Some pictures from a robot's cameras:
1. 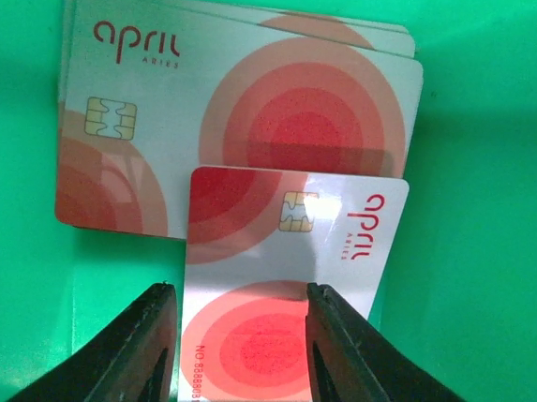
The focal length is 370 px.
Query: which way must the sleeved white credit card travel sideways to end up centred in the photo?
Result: right
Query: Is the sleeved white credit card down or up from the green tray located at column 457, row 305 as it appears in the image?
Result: up
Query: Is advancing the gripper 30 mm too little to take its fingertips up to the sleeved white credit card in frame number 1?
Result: nope
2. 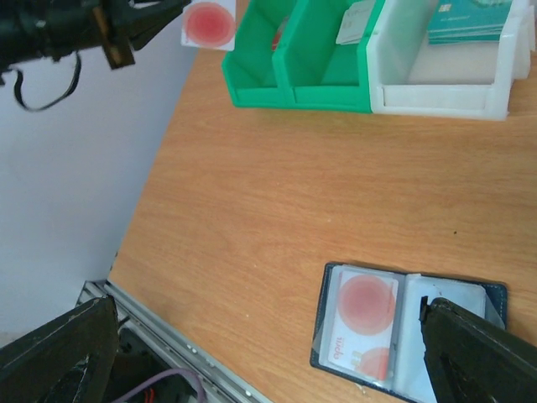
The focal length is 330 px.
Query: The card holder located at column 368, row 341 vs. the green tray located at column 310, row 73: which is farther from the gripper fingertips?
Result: the green tray
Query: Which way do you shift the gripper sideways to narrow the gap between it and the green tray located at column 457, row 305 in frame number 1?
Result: right
